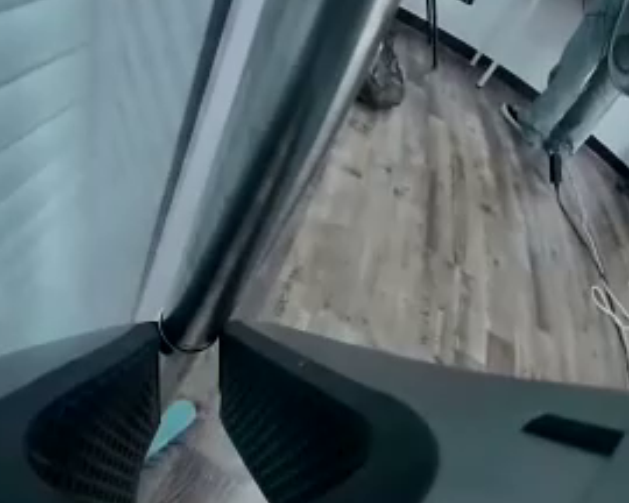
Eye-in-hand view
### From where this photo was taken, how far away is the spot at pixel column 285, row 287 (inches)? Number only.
24.0

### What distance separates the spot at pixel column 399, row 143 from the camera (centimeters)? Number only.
102.9

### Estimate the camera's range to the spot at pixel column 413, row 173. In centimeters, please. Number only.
97.4

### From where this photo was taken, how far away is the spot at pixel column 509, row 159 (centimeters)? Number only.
134.0

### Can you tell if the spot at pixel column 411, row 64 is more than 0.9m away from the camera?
Yes.

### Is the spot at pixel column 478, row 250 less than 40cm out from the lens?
No.

